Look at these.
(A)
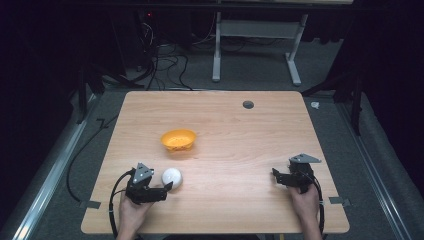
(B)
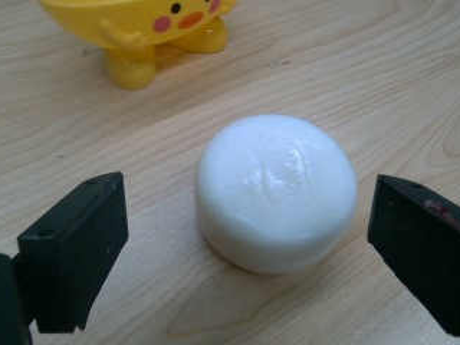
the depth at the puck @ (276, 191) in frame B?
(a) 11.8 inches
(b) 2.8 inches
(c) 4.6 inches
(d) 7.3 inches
(c) 4.6 inches

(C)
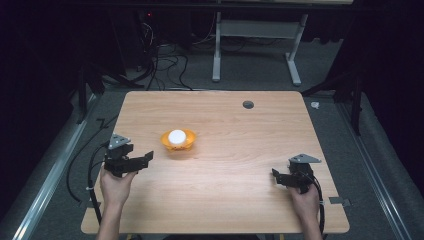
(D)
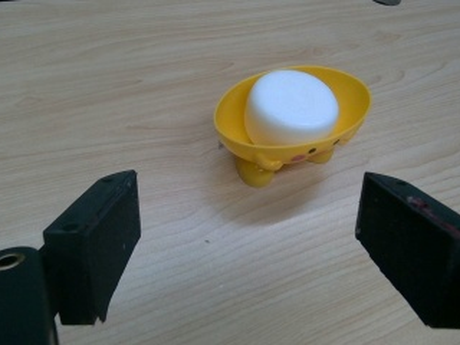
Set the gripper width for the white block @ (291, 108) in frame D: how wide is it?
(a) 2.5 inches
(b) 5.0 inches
(a) 2.5 inches

